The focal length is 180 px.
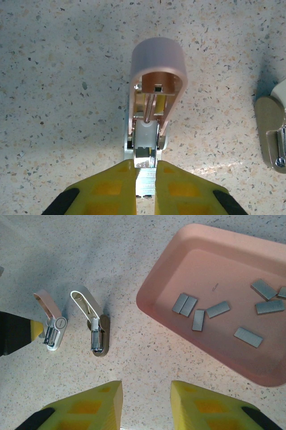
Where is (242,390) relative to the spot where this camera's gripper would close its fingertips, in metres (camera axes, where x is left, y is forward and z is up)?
(-0.108, 0.099, -0.039)

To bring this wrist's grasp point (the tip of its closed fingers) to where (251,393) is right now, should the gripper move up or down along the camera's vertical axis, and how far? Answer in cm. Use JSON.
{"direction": "down", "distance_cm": 4.0}

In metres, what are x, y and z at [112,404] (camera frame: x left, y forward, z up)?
(0.012, 0.068, -0.031)

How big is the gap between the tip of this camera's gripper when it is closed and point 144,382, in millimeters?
156

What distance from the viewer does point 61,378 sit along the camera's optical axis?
0.306 m

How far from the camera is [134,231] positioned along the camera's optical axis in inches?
12.47

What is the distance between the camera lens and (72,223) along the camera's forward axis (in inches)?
15.97

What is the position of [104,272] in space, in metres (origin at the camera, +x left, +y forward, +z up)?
(0.074, 0.325, 0.097)

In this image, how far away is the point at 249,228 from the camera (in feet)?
0.757

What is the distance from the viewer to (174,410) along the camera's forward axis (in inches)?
3.22

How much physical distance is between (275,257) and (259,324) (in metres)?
0.073

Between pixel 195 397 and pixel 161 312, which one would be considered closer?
pixel 195 397

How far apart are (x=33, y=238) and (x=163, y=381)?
0.506 meters

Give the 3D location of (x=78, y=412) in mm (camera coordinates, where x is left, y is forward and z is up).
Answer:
(26, 69, -35)

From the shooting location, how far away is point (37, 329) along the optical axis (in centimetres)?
27.6

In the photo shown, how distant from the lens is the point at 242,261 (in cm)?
22.0

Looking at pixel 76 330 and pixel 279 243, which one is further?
pixel 76 330

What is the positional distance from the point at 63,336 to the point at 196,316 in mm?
245

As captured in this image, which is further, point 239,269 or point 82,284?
point 82,284

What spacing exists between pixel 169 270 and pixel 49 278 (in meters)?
0.288

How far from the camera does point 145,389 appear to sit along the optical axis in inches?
9.40

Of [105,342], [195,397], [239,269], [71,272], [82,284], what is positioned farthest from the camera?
[71,272]

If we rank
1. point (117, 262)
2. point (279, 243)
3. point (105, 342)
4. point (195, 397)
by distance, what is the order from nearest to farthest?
point (195, 397)
point (279, 243)
point (105, 342)
point (117, 262)

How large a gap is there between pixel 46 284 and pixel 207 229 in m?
0.348

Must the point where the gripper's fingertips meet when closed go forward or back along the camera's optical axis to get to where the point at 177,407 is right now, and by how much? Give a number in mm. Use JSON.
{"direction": "back", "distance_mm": 18}

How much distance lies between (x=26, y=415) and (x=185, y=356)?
0.316 m

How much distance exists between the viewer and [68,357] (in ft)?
1.022
